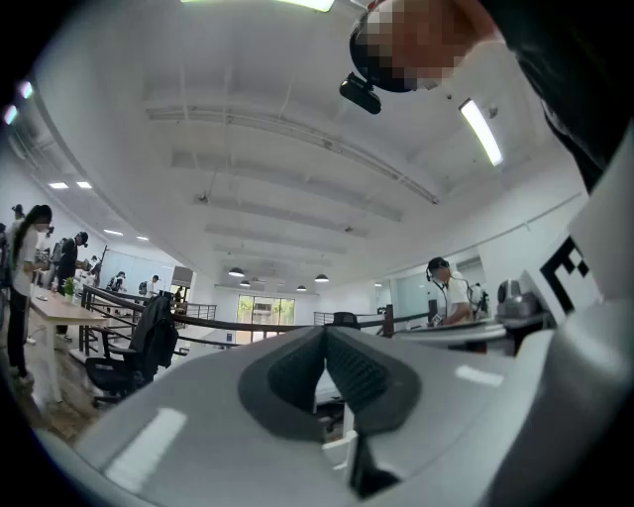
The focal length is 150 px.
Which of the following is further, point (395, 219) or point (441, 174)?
point (395, 219)

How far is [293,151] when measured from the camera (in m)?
2.174

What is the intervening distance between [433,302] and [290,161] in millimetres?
4038

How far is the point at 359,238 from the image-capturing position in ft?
15.880

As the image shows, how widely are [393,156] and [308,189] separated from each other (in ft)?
5.580

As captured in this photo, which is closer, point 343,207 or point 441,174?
point 441,174

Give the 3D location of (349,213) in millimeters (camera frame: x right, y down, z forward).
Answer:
(754, -1077, 3867)

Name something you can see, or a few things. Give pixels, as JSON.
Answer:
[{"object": "white chair", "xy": [338, 457]}]

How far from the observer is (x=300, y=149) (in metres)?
2.147

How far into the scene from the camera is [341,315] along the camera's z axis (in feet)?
5.466

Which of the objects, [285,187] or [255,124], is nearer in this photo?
[255,124]

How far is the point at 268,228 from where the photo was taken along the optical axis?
4.399 metres

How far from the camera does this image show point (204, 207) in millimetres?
3259

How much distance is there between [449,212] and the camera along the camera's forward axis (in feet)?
8.656

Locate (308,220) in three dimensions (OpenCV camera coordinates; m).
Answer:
(-0.341, -0.938, 4.113)

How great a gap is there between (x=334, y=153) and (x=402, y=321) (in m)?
2.960

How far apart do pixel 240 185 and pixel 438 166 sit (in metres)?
3.900

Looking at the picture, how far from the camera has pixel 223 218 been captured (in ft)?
12.337
